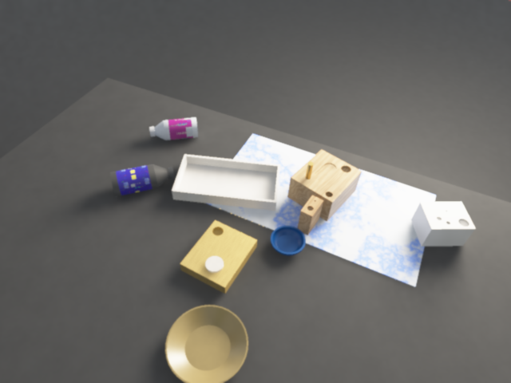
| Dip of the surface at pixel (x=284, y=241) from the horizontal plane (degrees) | 0° |
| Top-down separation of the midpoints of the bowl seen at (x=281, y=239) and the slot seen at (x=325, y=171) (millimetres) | 208mm |
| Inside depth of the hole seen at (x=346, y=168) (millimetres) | 10mm |
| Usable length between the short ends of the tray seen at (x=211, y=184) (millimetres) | 263mm |
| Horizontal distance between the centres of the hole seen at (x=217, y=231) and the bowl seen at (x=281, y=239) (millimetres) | 172mm |
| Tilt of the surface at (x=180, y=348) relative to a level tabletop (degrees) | 27° |
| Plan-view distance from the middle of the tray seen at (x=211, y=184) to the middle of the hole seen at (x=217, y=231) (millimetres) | 177mm |
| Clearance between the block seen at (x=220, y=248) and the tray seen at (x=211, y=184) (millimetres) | 73mm |
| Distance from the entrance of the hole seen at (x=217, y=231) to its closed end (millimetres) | 13mm |
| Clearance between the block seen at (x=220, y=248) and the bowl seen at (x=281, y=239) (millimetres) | 33mm |
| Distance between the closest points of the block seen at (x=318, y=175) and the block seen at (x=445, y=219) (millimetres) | 163mm |
